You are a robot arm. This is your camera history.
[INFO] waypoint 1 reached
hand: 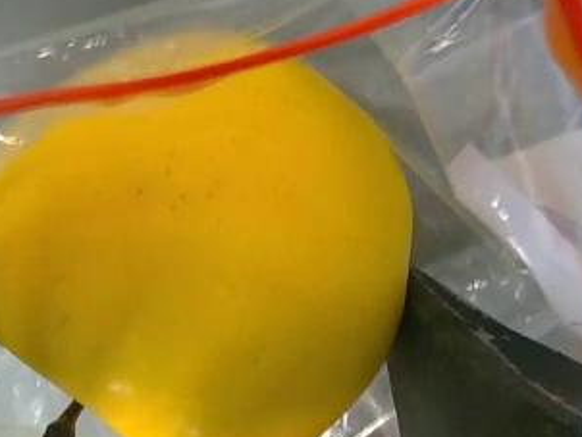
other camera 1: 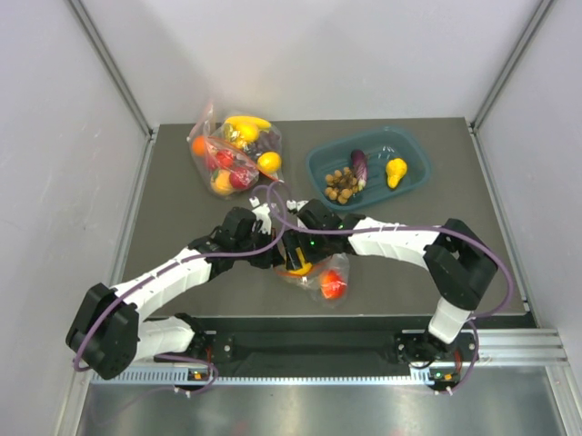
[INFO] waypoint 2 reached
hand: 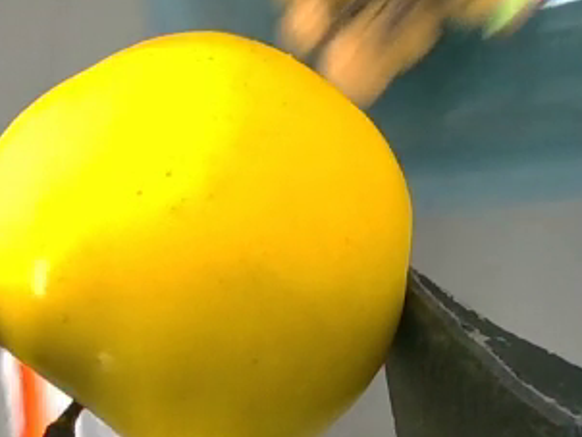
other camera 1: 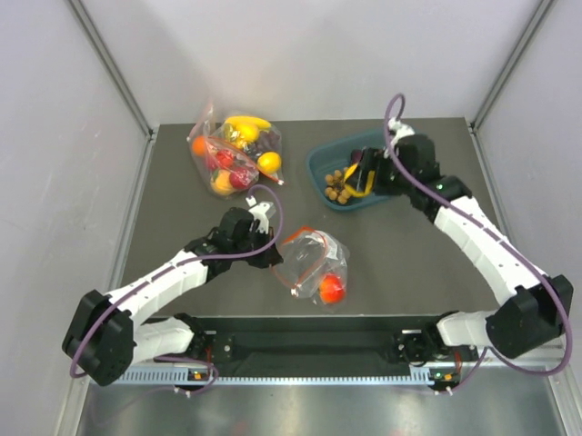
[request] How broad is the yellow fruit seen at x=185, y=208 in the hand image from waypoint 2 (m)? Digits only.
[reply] 0.071
